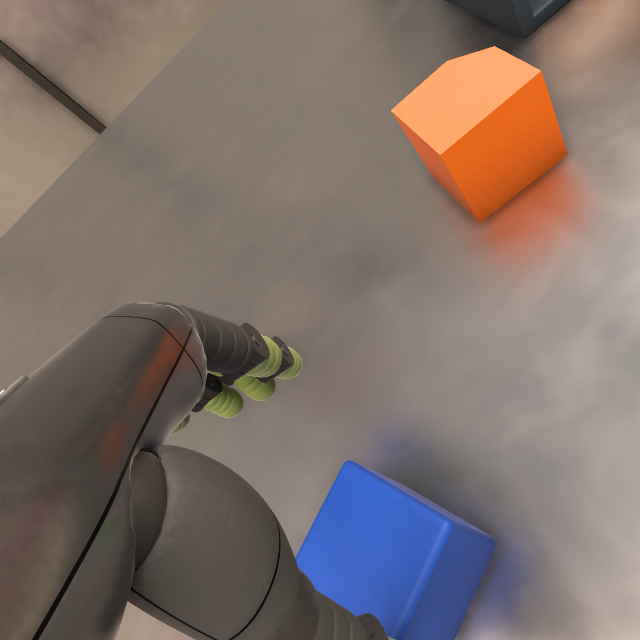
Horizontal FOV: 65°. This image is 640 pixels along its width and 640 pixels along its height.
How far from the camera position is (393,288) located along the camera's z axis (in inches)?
11.36

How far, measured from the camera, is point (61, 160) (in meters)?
1.350

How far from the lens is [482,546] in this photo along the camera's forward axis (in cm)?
18.7

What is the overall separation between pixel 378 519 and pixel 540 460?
0.244ft

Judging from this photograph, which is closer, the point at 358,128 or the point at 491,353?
the point at 491,353

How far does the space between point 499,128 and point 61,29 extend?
128.4 centimetres

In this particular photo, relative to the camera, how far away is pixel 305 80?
45.8 cm

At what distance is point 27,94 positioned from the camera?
1.223 m

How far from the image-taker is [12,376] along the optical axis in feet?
1.753

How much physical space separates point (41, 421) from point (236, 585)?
0.047 m

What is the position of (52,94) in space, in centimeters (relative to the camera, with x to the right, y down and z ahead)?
(-65.3, -55.0, 122.7)

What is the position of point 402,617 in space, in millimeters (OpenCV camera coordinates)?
(26, 94, 160)

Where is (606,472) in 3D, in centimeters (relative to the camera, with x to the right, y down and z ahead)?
(10.8, 5.7, 18.9)

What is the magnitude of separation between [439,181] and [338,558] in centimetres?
21.6

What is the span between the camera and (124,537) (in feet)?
0.261

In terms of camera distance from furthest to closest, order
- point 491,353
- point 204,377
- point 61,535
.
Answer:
point 491,353
point 204,377
point 61,535

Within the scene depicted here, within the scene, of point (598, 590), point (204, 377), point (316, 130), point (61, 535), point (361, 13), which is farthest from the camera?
point (361, 13)

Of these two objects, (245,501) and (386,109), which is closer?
(245,501)

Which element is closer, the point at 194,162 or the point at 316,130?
the point at 316,130

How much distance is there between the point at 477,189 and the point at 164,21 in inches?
49.05

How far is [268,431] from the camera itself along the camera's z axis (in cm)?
29.4

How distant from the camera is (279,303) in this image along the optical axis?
0.340 metres

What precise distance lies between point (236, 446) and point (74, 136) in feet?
4.276
